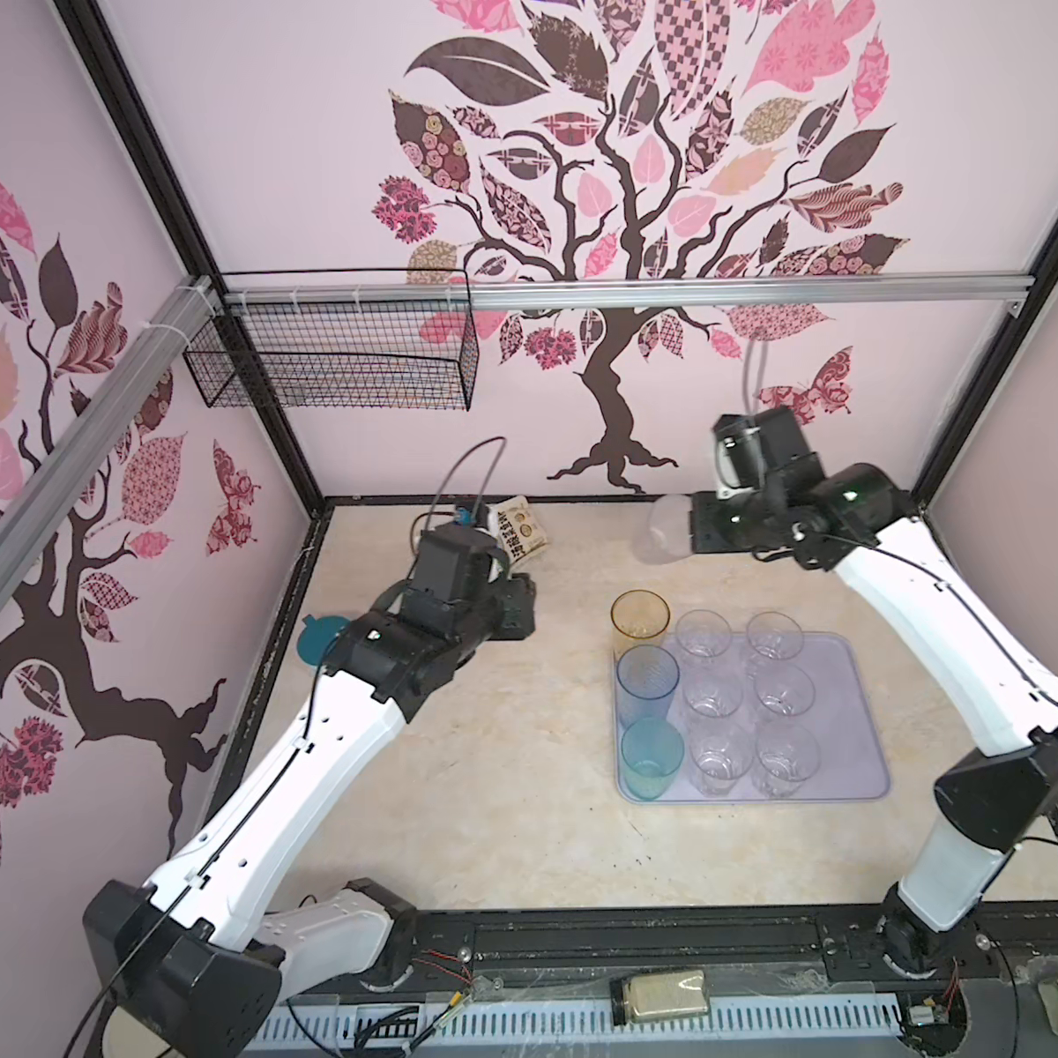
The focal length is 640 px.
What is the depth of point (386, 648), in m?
0.500
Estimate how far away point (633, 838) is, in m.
0.847
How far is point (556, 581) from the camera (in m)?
1.117
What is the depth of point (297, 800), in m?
0.430
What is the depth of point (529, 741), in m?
0.931
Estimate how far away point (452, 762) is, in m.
0.910
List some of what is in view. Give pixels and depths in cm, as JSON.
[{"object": "lilac plastic tray", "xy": [742, 716], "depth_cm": 94.9}, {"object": "blue tall glass", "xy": [643, 669], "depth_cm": 90.4}, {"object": "yellow tall glass", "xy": [639, 616], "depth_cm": 90.8}, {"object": "clear glass", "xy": [787, 761], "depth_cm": 89.3}, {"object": "teal frosted glass", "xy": [650, 750], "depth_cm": 88.8}, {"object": "clear glass back row", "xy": [786, 689], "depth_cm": 96.5}]
